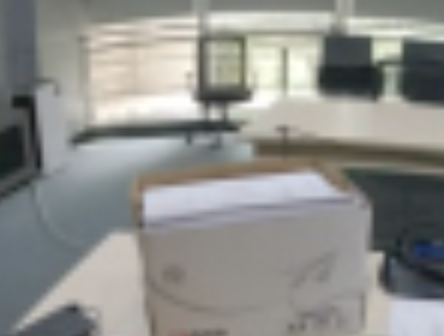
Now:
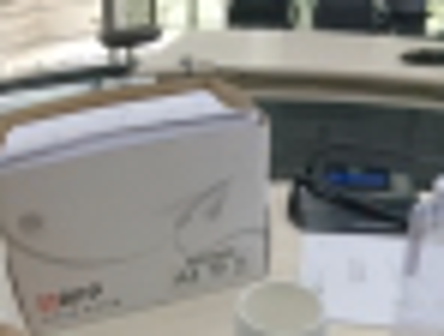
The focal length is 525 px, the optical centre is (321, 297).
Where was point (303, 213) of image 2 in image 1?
[392, 279]
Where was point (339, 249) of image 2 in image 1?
[423, 312]
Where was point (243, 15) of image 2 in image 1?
[332, 80]
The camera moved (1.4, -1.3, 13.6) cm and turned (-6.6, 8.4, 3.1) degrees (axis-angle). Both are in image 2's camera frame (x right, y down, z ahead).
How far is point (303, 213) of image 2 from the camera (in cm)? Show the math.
In image 1: (392, 279)
Lens distortion: small
Corrected for the turn = (392, 279) rotated by (6.6, -8.4, -3.1) degrees = (312, 217)
Parallax in x = 312 - 303 = 9 px, too small to triangulate
Depth ≈ 79.6 cm
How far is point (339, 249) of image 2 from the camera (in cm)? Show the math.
In image 1: (423, 312)
Lens distortion: small
Corrected for the turn = (423, 312) rotated by (6.6, -8.4, -3.1) degrees = (344, 248)
Parallax in x = 344 - 339 = 5 px, too small to triangulate
Depth ≈ 75.9 cm
